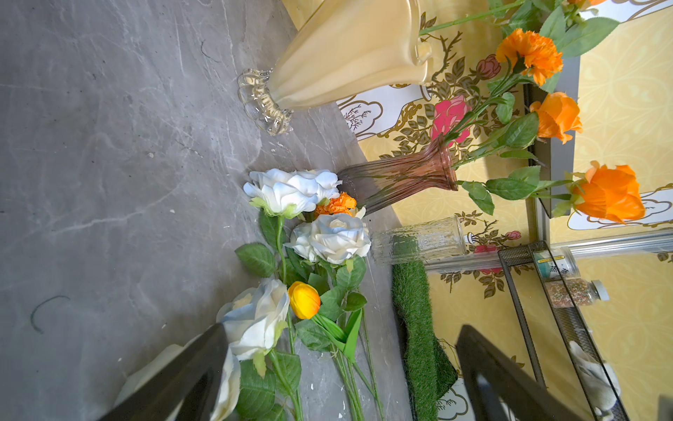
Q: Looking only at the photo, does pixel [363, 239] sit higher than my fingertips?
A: Yes.
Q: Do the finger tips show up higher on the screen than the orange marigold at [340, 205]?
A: No.
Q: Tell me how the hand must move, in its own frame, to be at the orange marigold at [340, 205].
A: Right: 3mm / down: 83mm / forward: 272mm.
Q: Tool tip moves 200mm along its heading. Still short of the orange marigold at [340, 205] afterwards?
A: Yes.
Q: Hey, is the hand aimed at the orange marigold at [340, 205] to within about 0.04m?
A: No.
